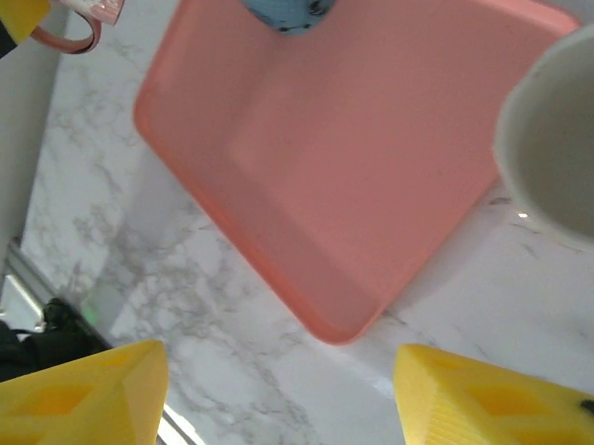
**Question:** does moving the mug at column 545, row 134 to the pink handle at column 68, row 45 mean bringing it closer to the camera or farther from the camera?
[A] closer [B] farther
**Answer:** [B]

**Question:** To get to the pink handle at column 68, row 45, must the tray at column 332, row 146 move right or left in the picture?
[A] right [B] left
**Answer:** [B]

**Question:** Is the mug at column 545, row 134 on the right-hand or left-hand side of the tray at column 332, row 146 in this picture?
[A] left [B] right
**Answer:** [B]

**Question:** Down or up in the picture: which way must the pink handle at column 68, row 45 go to end up at the mug at column 545, row 134?
[A] down [B] up
**Answer:** [A]

**Question:** Vertically in the frame, which direction is the pink handle at column 68, row 45 from the tray at column 332, row 146: down or up?
[A] up [B] down
**Answer:** [A]

**Question:** Seen from the camera, does the tray at column 332, row 146 have to move closer or farther to get over to the mug at column 545, row 134?
[A] farther [B] closer
**Answer:** [B]

